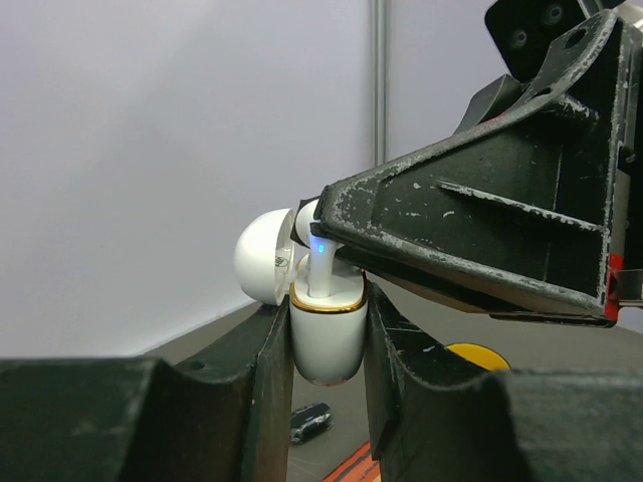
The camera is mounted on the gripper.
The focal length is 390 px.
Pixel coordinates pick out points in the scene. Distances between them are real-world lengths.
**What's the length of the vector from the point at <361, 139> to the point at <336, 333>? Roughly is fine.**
0.90 meters

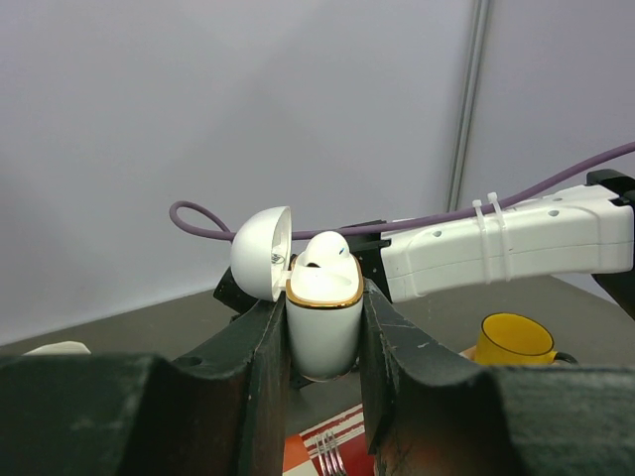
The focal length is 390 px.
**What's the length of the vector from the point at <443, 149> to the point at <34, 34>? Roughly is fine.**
0.86 meters

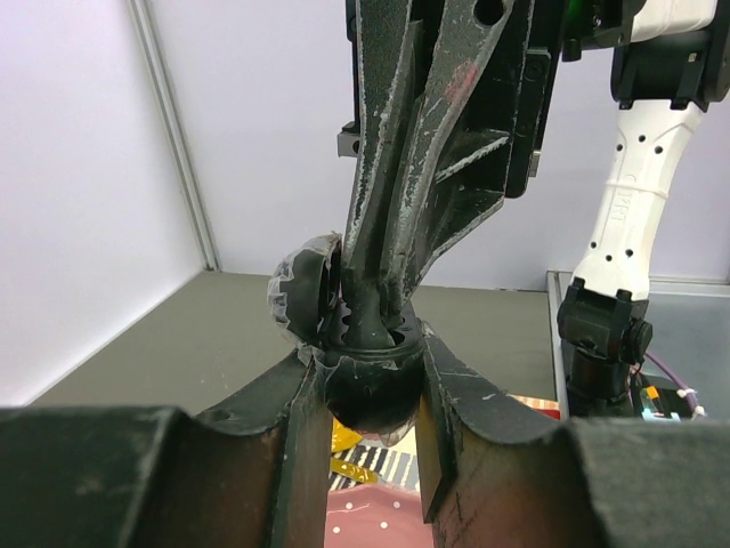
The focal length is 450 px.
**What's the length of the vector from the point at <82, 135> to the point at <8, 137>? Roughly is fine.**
0.12 meters

